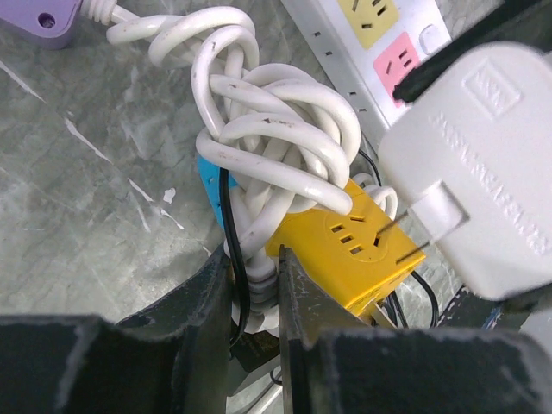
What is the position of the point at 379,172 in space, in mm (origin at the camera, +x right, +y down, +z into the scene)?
(76, -25, 274)

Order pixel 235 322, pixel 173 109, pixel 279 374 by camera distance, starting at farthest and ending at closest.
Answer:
1. pixel 279 374
2. pixel 173 109
3. pixel 235 322

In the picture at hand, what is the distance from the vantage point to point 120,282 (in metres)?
0.206

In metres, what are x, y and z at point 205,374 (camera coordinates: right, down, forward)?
(-0.013, 0.031, 0.068)

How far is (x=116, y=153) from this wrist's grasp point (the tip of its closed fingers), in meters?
0.100

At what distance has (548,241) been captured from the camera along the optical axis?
0.318 feet

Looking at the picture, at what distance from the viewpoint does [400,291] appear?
0.310 meters

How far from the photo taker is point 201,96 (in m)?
0.134

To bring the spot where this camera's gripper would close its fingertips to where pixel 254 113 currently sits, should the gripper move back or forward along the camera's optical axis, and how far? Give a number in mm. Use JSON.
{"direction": "back", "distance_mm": 21}

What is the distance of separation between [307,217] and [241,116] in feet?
0.202

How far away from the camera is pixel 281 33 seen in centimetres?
22.3

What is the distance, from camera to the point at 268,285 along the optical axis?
125 millimetres

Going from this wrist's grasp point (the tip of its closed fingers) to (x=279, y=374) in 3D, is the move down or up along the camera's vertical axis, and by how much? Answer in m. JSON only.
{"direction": "down", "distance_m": 0.103}

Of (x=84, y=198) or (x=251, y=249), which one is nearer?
(x=251, y=249)

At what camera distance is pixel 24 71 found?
169 millimetres

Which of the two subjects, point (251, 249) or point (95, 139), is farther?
point (95, 139)

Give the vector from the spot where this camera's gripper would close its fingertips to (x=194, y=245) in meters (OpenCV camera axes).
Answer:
(-0.042, 0.004, 0.072)

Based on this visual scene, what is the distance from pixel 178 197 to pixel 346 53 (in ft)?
0.412

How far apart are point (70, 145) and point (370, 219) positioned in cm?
15.2

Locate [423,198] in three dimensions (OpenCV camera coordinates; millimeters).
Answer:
(47, -3, 118)

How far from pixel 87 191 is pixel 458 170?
0.171 metres

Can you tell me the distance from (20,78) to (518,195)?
20.4cm

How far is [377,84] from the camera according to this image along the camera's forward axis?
0.735ft

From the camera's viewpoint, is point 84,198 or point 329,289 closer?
point 329,289

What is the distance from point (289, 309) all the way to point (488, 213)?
0.212 feet

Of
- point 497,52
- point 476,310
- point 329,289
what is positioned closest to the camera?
point 497,52

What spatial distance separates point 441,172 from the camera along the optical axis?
0.113m
